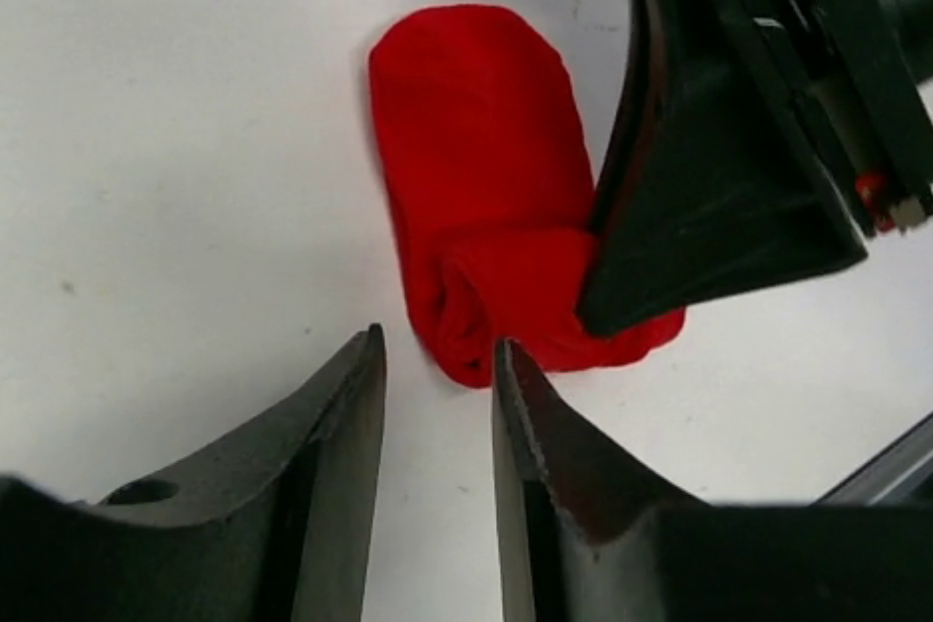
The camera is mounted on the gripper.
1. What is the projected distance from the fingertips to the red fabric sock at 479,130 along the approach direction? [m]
Roughly 0.101 m ahead of the tips.
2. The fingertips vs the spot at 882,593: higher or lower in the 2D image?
In the 2D image, the fingertips appear higher than the spot at 882,593.
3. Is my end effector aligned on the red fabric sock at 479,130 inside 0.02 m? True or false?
false
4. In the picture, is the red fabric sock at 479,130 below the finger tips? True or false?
False.
